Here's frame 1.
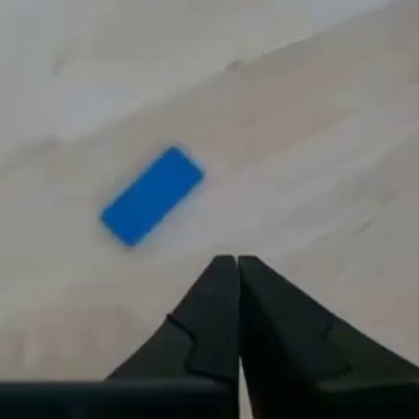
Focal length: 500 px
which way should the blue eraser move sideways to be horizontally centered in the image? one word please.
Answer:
Right
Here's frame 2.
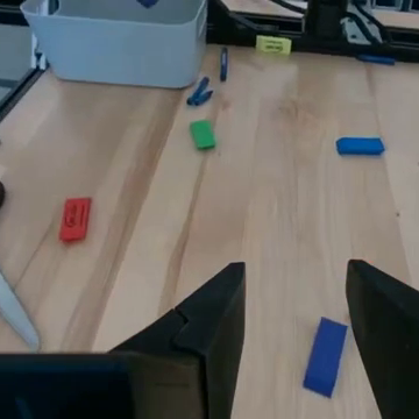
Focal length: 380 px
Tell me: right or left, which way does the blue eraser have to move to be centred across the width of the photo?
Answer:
Left
